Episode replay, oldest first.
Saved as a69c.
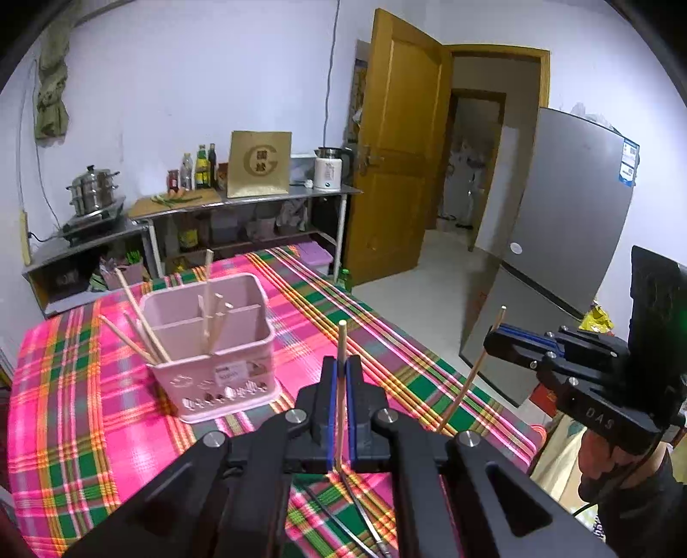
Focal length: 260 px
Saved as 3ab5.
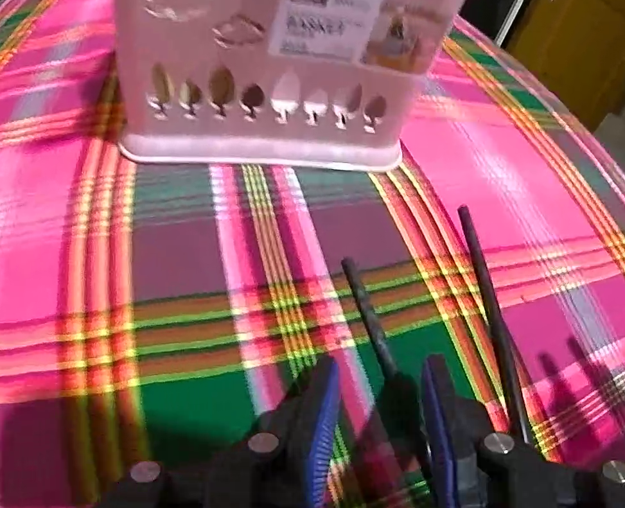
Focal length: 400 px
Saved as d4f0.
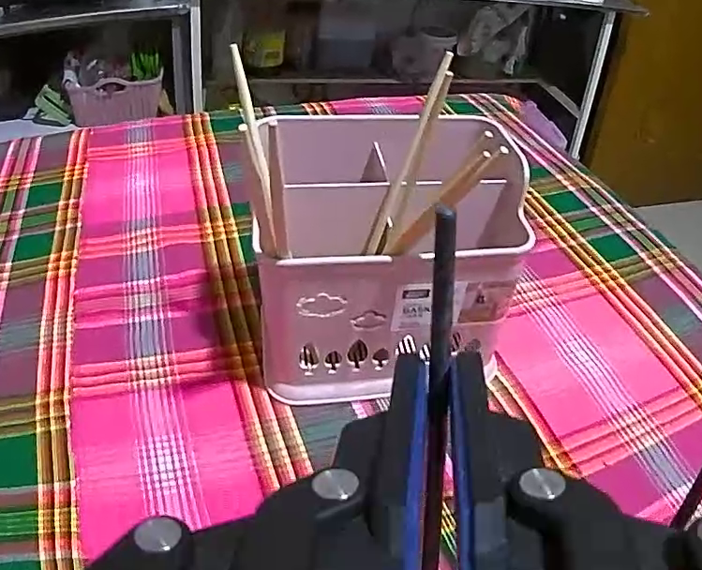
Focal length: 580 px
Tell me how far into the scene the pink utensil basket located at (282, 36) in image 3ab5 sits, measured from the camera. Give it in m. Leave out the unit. 0.135
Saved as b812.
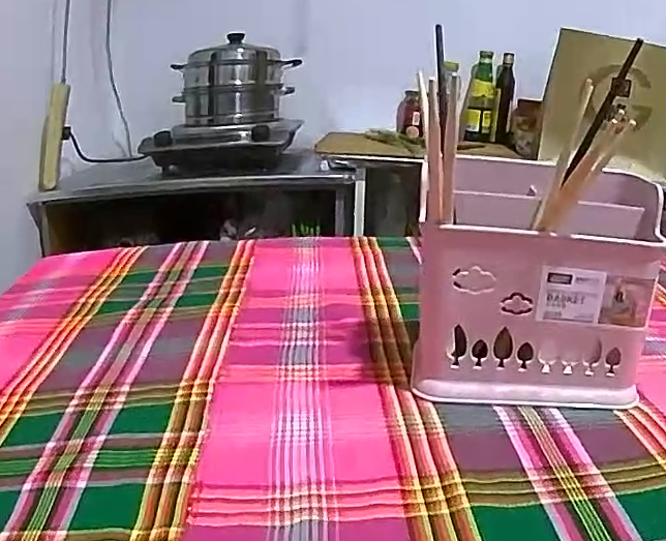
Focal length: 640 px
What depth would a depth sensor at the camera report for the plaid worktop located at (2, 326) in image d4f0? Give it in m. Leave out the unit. 0.361
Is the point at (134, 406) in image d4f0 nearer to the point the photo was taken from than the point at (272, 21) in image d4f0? Yes.
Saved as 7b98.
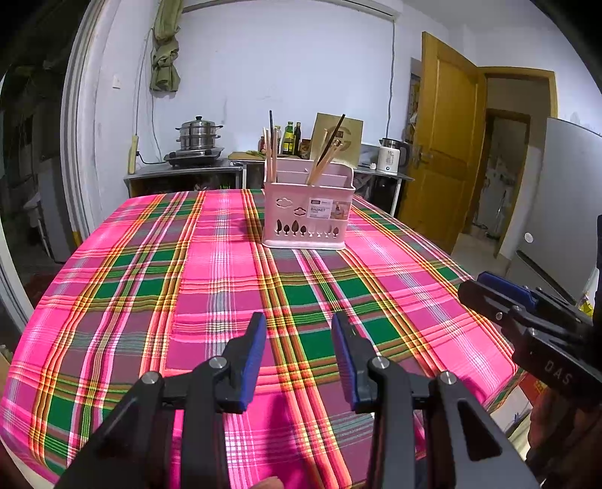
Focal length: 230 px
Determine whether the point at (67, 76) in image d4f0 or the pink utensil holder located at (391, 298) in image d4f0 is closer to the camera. pink utensil holder located at (391, 298) in image d4f0
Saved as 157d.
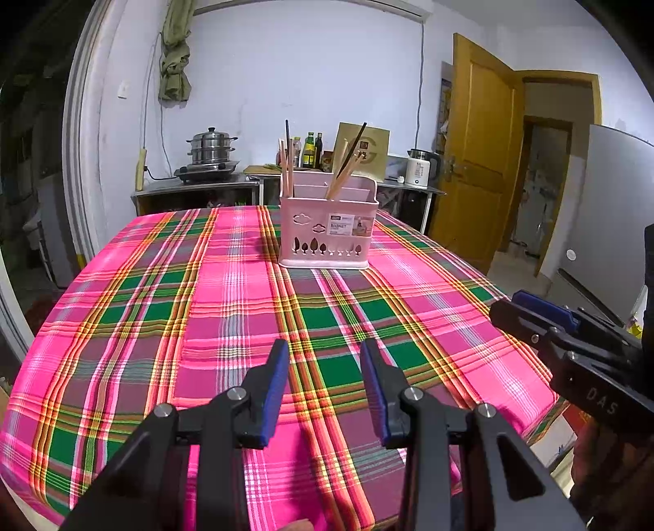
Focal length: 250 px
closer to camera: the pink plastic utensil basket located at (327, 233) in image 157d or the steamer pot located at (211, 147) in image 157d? pink plastic utensil basket
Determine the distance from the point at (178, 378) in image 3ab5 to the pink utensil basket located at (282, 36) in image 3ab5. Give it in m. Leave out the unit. 0.127
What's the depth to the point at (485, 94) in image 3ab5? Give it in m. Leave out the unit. 0.280
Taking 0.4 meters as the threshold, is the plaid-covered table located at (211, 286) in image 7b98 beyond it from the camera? No.
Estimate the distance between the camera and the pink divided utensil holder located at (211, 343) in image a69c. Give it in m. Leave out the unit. 0.226
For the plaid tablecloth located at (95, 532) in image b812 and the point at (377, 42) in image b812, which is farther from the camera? point at (377, 42) in image b812
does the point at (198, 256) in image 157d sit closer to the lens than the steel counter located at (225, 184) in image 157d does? Yes.
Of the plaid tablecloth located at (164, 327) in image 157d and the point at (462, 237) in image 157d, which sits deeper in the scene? point at (462, 237) in image 157d
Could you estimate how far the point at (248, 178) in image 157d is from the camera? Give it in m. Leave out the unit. 1.187
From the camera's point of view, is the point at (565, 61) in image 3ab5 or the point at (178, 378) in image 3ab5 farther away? point at (565, 61) in image 3ab5
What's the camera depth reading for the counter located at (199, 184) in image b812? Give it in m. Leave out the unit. 1.293
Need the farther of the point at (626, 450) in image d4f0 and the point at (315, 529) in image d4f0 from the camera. point at (626, 450) in image d4f0
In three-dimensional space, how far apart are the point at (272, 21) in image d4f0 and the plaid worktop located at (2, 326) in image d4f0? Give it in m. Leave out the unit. 1.248
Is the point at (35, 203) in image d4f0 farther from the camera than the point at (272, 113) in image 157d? No.
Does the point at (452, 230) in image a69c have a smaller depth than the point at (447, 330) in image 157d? No.
